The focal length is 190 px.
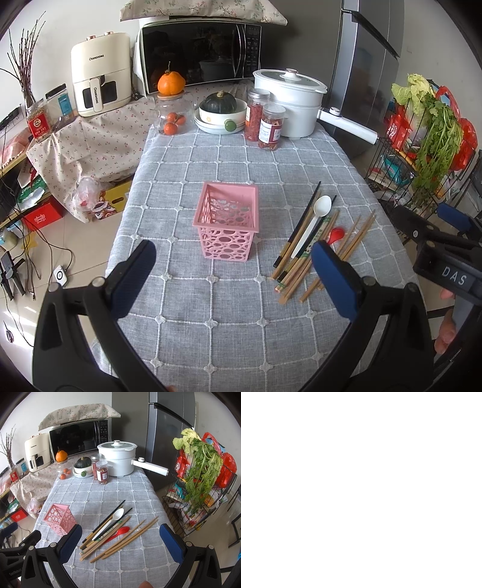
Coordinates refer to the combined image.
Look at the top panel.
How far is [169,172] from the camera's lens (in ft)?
1.338

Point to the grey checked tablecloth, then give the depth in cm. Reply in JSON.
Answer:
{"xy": [241, 316], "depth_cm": 21.0}

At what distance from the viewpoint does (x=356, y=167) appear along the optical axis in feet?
3.089

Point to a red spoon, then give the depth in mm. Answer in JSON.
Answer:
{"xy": [334, 234], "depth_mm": 297}

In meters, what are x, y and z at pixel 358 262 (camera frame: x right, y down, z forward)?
(0.225, 0.130, 0.258)

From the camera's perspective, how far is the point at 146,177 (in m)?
0.391

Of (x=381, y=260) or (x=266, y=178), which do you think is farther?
(x=266, y=178)

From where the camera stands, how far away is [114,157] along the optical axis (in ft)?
1.934

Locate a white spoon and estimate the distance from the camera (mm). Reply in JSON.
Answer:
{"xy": [313, 222], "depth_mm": 310}

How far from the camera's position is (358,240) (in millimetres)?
286

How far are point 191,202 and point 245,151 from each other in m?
0.209

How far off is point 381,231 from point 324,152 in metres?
0.286

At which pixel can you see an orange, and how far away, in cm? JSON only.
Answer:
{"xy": [171, 129], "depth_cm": 51.1}

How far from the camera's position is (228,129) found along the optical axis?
0.460 metres

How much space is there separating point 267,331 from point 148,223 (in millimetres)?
269

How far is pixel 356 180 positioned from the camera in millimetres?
412

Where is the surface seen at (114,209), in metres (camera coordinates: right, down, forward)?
(-0.497, 0.085, 0.665)

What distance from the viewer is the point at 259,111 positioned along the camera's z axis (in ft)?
1.461

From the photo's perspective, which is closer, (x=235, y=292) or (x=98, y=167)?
(x=235, y=292)

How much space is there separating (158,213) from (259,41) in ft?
2.295

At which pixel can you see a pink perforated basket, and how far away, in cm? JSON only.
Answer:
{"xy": [228, 220], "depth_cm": 30.4}

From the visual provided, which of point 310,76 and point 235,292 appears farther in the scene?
point 310,76
